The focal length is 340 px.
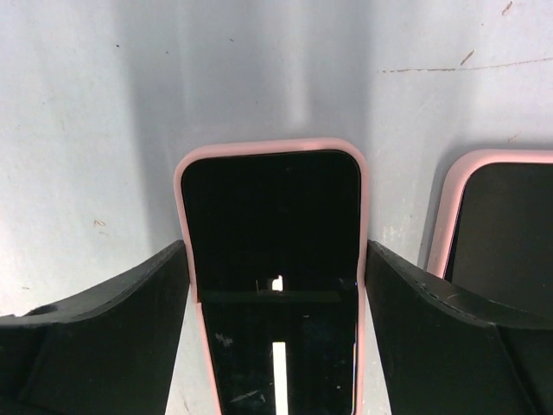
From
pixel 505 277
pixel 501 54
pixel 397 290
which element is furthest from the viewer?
pixel 505 277

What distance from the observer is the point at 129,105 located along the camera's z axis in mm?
133

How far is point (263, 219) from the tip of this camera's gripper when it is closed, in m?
0.020

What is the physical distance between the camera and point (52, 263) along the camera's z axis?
0.515 ft

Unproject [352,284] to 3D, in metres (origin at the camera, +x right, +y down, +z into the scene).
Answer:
(0.031, 0.032, 0.145)

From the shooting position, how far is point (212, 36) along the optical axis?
0.407 feet

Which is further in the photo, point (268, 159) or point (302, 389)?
point (302, 389)

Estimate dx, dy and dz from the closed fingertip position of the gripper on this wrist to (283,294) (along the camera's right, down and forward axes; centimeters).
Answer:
(0.3, 2.0, -0.3)

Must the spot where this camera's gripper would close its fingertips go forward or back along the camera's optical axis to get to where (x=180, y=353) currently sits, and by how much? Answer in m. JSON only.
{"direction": "forward", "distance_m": 0.026}

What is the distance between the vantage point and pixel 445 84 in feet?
0.424

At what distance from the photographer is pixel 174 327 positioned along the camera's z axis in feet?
0.394

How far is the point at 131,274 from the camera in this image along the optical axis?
103mm

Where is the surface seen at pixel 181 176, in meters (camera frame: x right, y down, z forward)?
(-0.038, -0.013, 0.131)

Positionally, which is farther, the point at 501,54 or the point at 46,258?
the point at 46,258

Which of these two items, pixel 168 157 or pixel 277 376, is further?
pixel 277 376

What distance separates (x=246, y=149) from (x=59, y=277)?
11.2 centimetres

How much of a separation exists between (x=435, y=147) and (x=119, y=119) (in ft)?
0.421

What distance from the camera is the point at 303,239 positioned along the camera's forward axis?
5.44 inches

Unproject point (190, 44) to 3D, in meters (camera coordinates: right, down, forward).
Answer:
(-0.033, -0.062, 0.125)

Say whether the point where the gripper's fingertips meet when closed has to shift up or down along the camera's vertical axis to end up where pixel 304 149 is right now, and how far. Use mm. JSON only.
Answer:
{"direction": "up", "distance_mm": 40}

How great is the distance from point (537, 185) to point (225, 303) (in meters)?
0.137

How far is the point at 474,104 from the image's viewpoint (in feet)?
0.432

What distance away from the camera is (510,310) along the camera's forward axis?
74 mm

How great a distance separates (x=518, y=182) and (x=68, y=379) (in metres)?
0.158

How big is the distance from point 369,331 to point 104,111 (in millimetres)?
155

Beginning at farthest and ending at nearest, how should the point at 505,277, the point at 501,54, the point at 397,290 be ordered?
the point at 505,277 > the point at 501,54 > the point at 397,290
